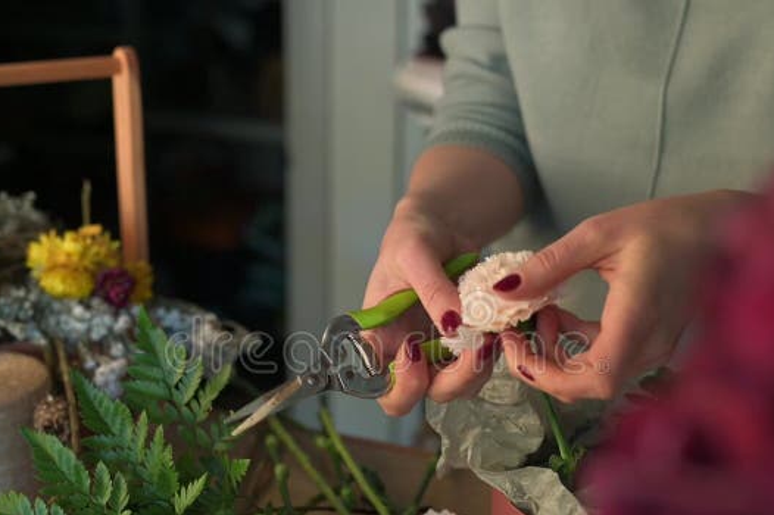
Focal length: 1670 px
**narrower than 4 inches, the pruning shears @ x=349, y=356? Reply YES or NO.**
YES

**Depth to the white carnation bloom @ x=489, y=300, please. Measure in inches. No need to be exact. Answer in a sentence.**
Its depth is about 36 inches.

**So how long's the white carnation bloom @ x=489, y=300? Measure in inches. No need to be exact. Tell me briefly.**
Approximately 3 inches.

